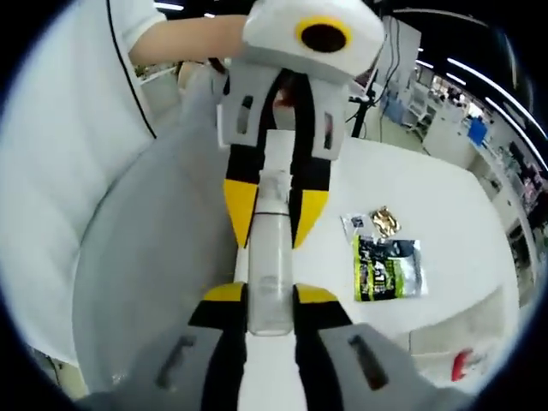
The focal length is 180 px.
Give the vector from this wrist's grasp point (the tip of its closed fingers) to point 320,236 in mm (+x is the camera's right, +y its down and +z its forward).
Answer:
(69, -1, 162)

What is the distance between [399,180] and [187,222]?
0.495 meters

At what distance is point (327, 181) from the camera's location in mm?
121

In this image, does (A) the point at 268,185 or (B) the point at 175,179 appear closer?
(A) the point at 268,185

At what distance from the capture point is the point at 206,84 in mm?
502

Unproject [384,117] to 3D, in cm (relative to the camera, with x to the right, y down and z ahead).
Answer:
(210.2, -162.4, 259.2)

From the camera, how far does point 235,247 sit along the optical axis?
28.7cm

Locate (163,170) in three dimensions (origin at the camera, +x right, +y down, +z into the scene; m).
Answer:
(-0.144, -0.045, 0.204)

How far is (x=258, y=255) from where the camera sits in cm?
10.9

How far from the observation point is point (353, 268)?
0.826ft

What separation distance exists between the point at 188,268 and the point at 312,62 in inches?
10.71

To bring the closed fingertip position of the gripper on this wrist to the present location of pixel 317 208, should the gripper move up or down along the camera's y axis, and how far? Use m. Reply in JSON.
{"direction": "up", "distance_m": 0.052}

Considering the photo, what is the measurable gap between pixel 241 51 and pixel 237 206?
9.9cm

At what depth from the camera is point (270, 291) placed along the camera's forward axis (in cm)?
9.7

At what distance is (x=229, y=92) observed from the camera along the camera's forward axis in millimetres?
95

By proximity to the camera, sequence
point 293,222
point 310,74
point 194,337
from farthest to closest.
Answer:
point 293,222 > point 310,74 > point 194,337

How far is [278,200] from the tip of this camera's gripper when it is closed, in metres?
0.059

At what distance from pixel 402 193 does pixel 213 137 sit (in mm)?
442

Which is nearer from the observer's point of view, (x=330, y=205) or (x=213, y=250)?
(x=213, y=250)

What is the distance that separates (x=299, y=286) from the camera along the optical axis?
10.3 centimetres

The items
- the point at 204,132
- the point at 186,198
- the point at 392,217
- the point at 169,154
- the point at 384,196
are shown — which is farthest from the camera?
the point at 384,196

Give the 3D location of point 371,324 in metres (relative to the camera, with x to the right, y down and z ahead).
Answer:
(0.145, 0.177, 0.189)

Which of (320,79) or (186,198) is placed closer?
(320,79)

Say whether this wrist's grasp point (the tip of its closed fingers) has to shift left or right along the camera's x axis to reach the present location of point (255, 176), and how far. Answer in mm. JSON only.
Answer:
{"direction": "left", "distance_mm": 22}

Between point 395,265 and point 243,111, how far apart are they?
1.041 feet

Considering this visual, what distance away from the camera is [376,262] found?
0.829 ft

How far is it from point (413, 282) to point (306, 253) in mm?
209
